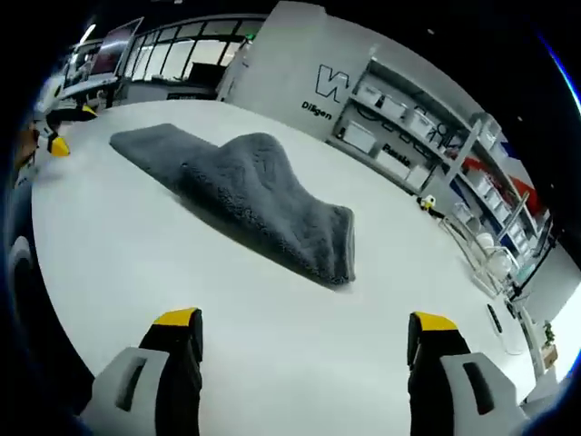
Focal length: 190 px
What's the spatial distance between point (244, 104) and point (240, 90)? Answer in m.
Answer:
0.25
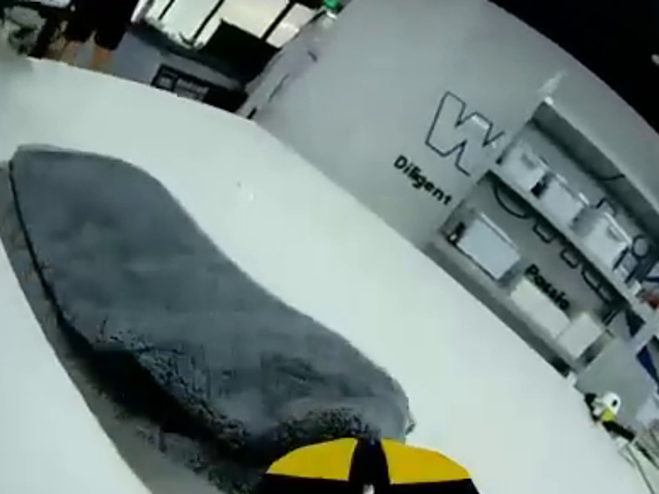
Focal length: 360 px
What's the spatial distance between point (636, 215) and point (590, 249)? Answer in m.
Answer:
0.81
